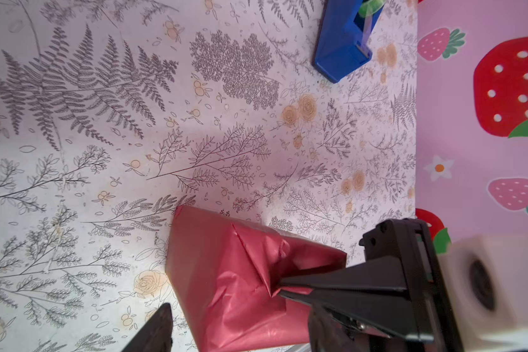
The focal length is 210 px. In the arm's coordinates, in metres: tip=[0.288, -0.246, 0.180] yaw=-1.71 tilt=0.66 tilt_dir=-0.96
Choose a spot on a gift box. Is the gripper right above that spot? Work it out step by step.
Gift box: at (230, 258)
Where the gripper would land: (164, 236)
Error right in the image: about 0.018 m
Error up in the image: about 0.010 m, ignoring height (the point only appears below the landing spot because of the viewpoint)
Image right, in the arm's axes = (cos(yaw), sin(yaw)) = (cos(-1.71), sin(-1.71)) = (-0.139, -0.990)
Image up, in the arm's axes = (-sin(yaw), cos(yaw)) = (0.990, -0.139)
Move = error right * image right + error up * image up = 0.018 * (-0.139, -0.990) + 0.010 * (0.990, -0.139) = (0.007, -0.019) m
Goal = tip + move = (0.288, -0.246) + (0.007, -0.019) = (0.295, -0.265) m
Length of the move = sqrt(0.007^2 + (-0.019)^2) = 0.02025 m
Lined up (within 0.02 m)? 0.02025 >= 0.02, so no
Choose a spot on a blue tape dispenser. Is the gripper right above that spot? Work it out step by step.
Blue tape dispenser: at (352, 12)
Where the gripper would land: (164, 236)
Error right in the image: about 0.241 m
Error up in the image: about 0.281 m
Image right, in the arm's axes = (cos(yaw), sin(yaw)) = (cos(-1.71), sin(-1.71)) = (-0.139, -0.990)
Image up, in the arm's axes = (-sin(yaw), cos(yaw)) = (0.990, -0.139)
Move = error right * image right + error up * image up = 0.241 * (-0.139, -0.990) + 0.281 * (0.990, -0.139) = (0.245, -0.278) m
Goal = tip + move = (0.288, -0.246) + (0.245, -0.278) = (0.533, -0.524) m
Length of the move = sqrt(0.245^2 + (-0.278)^2) = 0.371 m
Lined up (within 0.02 m)? 0.371 >= 0.02, so no
